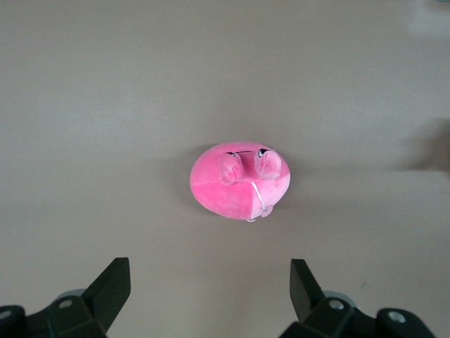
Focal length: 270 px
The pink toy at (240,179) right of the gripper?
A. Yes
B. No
A

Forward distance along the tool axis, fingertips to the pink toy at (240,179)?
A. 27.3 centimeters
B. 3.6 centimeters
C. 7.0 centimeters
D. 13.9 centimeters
A

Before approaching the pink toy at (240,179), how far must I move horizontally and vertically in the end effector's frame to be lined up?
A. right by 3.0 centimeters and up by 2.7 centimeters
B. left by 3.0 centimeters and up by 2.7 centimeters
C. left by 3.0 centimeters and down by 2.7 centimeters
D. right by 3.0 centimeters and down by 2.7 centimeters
A

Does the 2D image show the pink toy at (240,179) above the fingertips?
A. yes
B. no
A

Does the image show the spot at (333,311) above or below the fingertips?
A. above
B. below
B

